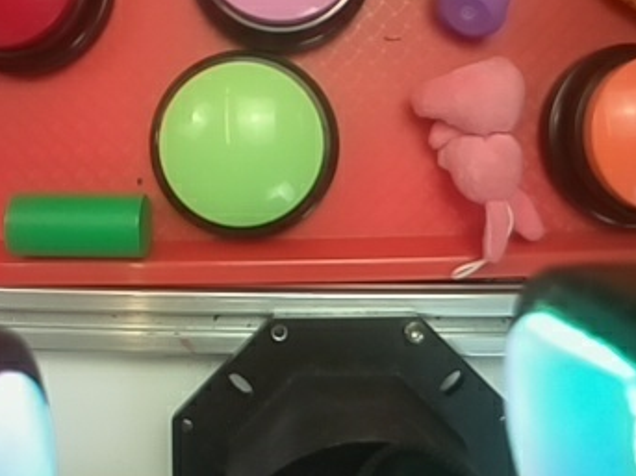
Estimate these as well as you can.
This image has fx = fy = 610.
- If I'm looking through this camera, how far away is the green button near x=241, y=143? Roughly is fine.
- 259 millimeters
- Width of the green button near x=241, y=143 please. Roughly is fine.
- 81 millimeters
- Estimate how far from the lens the toy near x=483, y=134 is. Roughly is fine.
- 262 millimeters
- Estimate, in the real 3D scene, the distance from the toy near x=483, y=134 to the green button near x=241, y=143. Roughly is fine.
- 103 millimeters
